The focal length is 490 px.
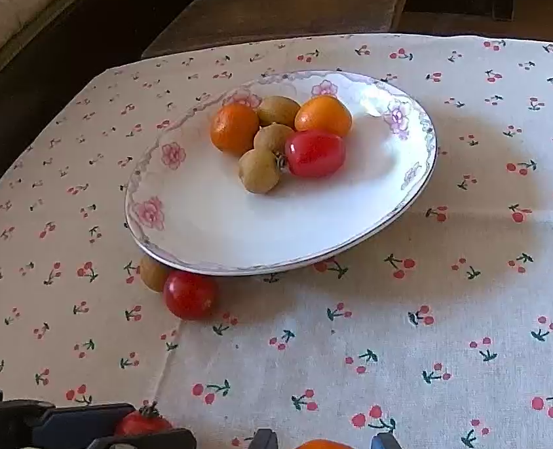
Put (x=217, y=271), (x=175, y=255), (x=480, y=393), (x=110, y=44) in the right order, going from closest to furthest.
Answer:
(x=480, y=393), (x=217, y=271), (x=175, y=255), (x=110, y=44)

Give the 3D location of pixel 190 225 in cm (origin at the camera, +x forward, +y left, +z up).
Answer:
(29.5, 5.2, 0.0)

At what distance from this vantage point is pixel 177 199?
0.31 m

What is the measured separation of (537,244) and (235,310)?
0.17 m

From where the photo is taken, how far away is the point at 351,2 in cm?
49.4

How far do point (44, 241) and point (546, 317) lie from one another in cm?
33.2

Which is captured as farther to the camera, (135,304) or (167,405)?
(135,304)

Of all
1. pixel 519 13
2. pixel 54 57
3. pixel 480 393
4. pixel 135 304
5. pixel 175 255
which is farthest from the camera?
pixel 519 13

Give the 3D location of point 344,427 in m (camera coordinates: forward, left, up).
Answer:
(0.198, -0.029, -0.088)

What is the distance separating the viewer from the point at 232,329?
0.25 m

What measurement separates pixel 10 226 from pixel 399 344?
1.044ft

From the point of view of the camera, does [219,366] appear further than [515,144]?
No

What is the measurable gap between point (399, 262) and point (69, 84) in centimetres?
48.2

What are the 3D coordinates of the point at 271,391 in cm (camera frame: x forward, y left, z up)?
(21.8, 0.3, -7.7)

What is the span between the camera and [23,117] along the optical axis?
1.585 feet

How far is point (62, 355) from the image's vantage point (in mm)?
263

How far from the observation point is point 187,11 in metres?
0.59

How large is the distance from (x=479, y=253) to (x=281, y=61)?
26.9 centimetres

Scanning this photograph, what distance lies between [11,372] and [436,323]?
0.25m

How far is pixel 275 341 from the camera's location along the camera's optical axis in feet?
0.77

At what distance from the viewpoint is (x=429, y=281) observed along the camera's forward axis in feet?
0.77

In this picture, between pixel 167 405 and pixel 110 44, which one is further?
pixel 110 44

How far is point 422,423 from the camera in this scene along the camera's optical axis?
189mm
